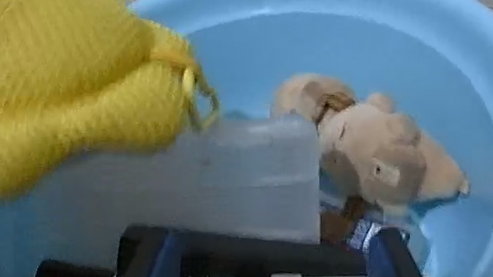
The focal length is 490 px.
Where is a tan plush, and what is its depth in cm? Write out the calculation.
Pixel: (374, 150)
Edge pixels: (333, 181), (399, 113)
Size in pixels = √((399 - 333)² + (181 - 113)²) = 95 px
Real size ≈ 4.2 cm
Depth = focal length · real size / size in pixels = 490 · 4.2 / 95 = 21.7 cm
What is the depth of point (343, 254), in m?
0.163
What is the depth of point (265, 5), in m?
0.273
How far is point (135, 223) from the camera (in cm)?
17.1
